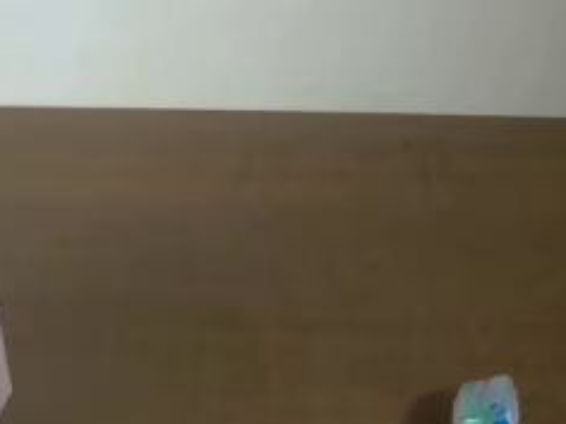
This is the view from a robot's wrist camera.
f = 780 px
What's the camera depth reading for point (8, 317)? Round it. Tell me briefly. Maybe 15 in.
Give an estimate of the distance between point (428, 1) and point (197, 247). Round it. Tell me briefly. Approximately 11 in.
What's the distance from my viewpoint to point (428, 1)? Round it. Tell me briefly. Looks like 23 in.
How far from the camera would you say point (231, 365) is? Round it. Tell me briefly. I'd say 14 in.
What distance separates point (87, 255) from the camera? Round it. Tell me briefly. Looks like 17 in.
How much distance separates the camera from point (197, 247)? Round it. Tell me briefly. It's about 18 in away.
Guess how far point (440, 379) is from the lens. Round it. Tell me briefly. Point (440, 379) sits about 14 in away.
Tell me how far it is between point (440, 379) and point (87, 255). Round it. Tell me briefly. 8 in
